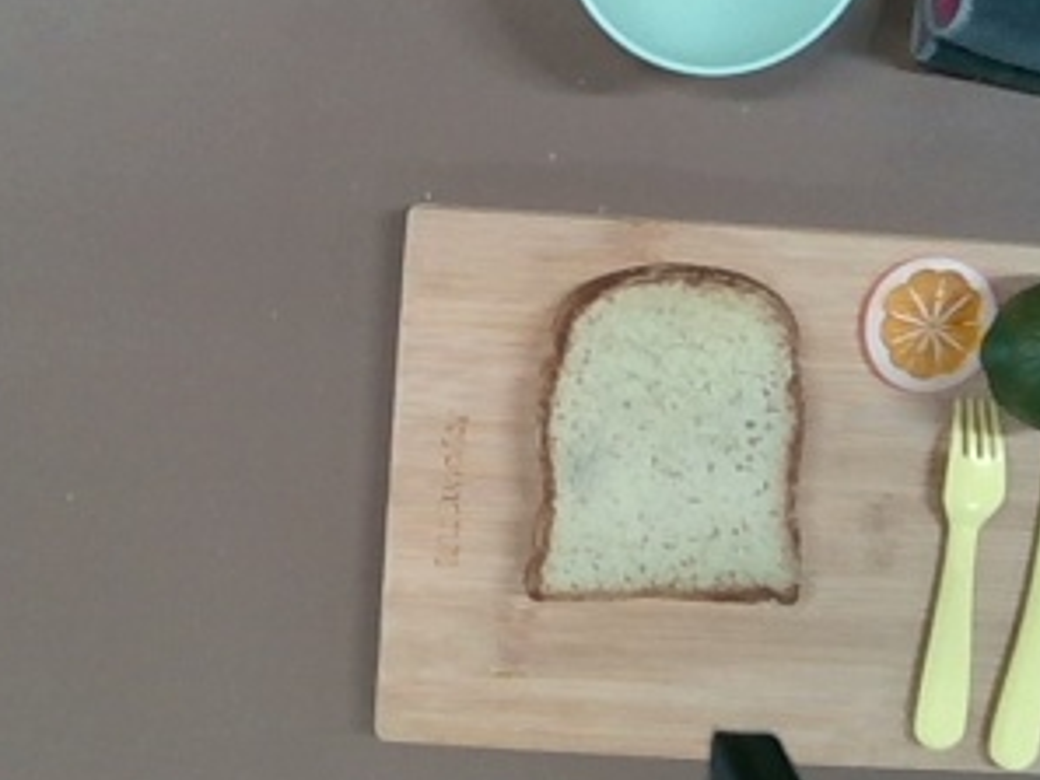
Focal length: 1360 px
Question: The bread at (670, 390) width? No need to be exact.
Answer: 0.11 meters

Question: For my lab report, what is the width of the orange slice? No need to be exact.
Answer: 0.05 meters

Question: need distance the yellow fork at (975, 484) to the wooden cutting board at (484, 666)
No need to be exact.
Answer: 0.22 meters

